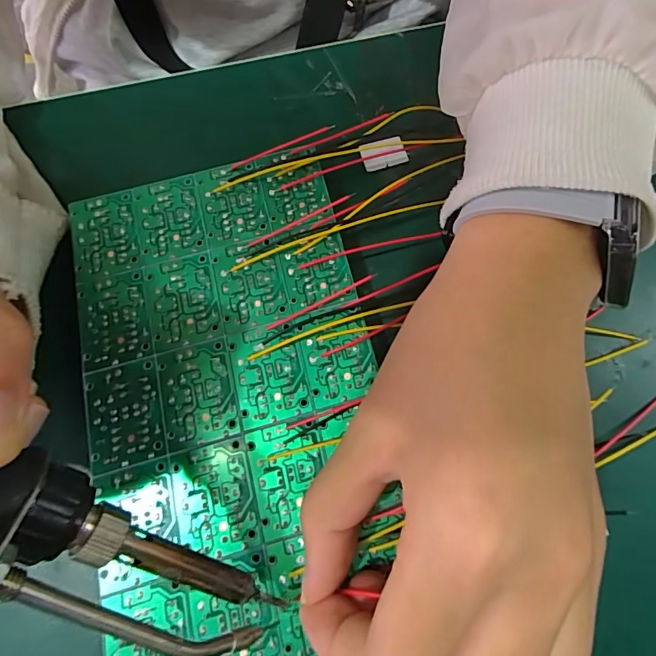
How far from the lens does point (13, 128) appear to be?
0.204 meters

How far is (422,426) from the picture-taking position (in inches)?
4.42

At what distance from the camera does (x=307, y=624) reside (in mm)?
141

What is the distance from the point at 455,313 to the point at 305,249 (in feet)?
0.238

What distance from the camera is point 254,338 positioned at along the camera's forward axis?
6.77 inches

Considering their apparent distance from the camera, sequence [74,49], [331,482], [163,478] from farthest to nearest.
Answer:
[74,49] > [163,478] > [331,482]

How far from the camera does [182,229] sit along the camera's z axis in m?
0.181

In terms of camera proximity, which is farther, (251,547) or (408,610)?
(251,547)

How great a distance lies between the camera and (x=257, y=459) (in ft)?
0.541

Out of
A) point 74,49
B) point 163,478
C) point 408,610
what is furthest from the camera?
point 74,49

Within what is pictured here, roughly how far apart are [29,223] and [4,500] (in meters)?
0.105

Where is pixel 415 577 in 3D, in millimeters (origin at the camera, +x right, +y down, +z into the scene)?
(19, 52, 104)

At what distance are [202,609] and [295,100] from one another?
0.200 metres

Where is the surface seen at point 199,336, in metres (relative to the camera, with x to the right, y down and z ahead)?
(-0.047, 0.001, 0.174)

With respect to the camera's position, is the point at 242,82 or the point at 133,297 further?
the point at 242,82

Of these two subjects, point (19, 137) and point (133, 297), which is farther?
point (19, 137)

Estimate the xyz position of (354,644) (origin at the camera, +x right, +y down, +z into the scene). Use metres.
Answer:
(0.007, 0.075, 0.122)

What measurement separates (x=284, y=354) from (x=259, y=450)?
0.033 meters

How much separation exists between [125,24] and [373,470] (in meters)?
0.302

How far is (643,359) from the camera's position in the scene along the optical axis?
175 millimetres

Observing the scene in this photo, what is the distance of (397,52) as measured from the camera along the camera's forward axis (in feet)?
0.672

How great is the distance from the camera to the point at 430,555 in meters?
0.101

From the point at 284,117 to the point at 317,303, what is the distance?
0.311 feet
